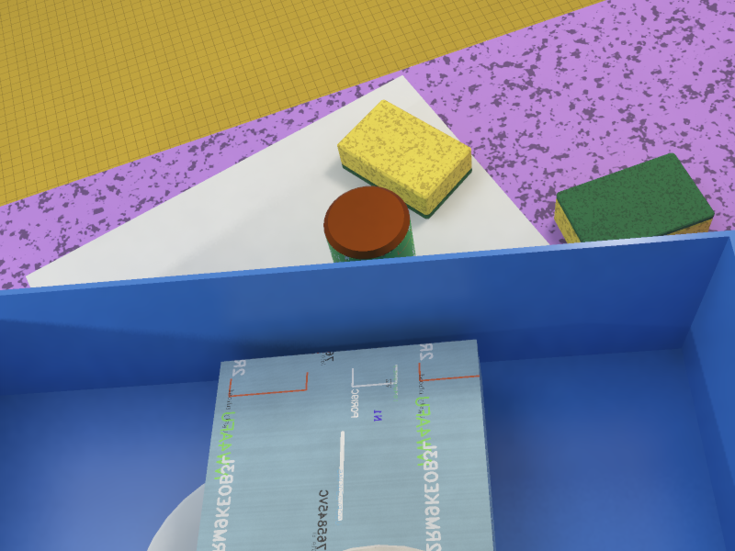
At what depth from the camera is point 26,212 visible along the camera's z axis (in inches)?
33.70

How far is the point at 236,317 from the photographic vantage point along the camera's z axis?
0.635 meters

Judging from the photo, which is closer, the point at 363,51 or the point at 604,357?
the point at 604,357

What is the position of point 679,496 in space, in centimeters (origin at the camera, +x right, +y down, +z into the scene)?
(22.9, 16.3, 63.8)

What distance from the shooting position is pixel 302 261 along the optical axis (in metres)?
0.786

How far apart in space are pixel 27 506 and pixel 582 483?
43.9 centimetres

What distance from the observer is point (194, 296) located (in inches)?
23.88

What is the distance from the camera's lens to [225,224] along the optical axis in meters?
0.817

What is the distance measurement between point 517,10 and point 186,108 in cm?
71.9

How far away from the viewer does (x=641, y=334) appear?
67.2 cm

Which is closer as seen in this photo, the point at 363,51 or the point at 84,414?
the point at 84,414

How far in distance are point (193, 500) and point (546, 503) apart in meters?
0.267

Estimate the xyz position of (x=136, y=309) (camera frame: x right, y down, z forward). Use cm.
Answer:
(-16.6, 2.5, 62.2)

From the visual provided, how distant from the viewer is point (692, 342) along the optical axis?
661 mm

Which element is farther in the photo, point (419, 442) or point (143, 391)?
point (143, 391)

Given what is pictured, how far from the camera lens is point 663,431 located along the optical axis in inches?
26.11

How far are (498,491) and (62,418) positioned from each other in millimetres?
368

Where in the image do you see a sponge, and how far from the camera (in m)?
(634,204), 0.726 m
